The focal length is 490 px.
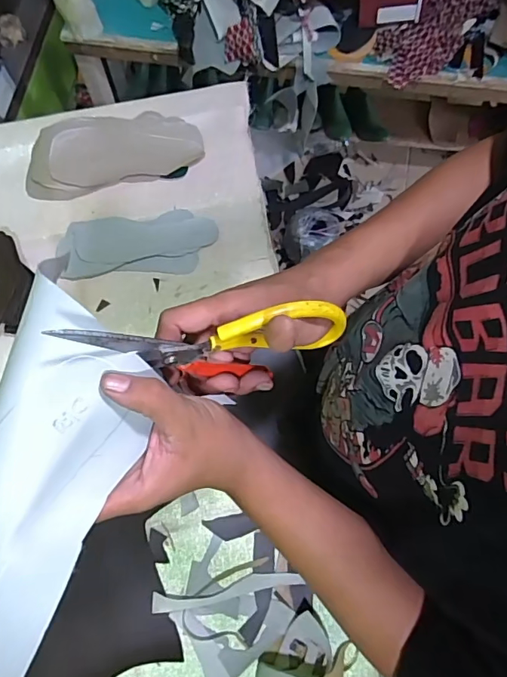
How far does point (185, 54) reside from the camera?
3.513 ft

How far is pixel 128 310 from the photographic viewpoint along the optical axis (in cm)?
81.0

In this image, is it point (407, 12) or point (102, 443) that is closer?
point (102, 443)

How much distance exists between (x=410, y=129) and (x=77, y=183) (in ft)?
3.689

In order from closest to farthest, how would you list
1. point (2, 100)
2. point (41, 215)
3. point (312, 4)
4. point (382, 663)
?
point (382, 663) → point (41, 215) → point (312, 4) → point (2, 100)

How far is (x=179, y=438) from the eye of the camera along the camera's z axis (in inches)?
12.17

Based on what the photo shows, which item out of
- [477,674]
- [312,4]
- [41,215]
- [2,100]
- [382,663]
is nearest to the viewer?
[477,674]

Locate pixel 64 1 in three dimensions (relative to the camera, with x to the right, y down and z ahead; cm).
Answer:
(-39.7, -70.7, 102.3)

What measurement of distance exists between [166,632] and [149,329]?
44.9cm

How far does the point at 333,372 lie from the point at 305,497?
0.451 ft

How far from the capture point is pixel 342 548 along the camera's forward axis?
359mm

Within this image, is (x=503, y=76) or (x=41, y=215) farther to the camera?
(x=503, y=76)

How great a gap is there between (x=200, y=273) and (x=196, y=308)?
0.492 meters

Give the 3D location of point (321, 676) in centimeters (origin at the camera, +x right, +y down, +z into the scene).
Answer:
(9.0, 45.1, 65.0)

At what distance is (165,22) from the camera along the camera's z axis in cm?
107.7

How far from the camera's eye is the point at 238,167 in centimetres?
88.1

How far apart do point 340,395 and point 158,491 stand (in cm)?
19.1

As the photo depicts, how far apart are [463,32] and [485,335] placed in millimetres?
1051

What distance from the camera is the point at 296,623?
0.681m

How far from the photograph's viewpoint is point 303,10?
1032 millimetres

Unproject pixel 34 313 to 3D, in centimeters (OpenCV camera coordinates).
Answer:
(-13.1, -1.5, 29.0)

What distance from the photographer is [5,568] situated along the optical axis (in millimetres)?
263

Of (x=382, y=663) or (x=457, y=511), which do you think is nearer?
(x=457, y=511)
